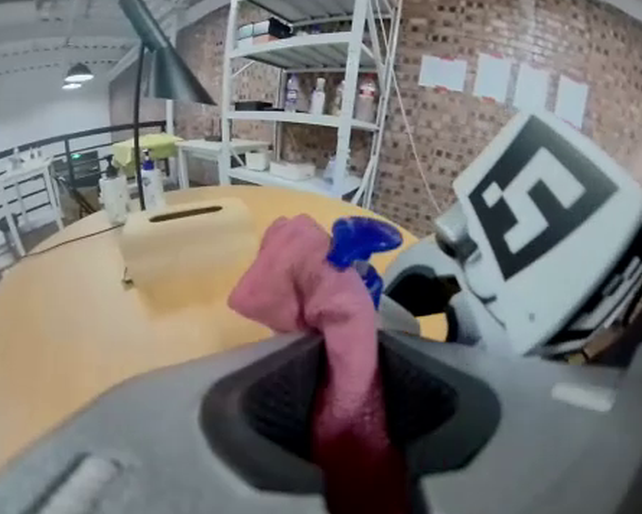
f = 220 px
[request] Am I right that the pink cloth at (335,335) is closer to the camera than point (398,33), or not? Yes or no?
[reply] yes
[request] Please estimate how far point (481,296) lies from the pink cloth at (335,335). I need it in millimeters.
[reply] 73
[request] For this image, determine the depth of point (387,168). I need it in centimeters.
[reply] 136.3
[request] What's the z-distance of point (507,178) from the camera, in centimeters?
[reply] 6.5
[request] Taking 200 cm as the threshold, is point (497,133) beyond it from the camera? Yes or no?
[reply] no
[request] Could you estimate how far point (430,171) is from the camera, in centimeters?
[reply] 122.8
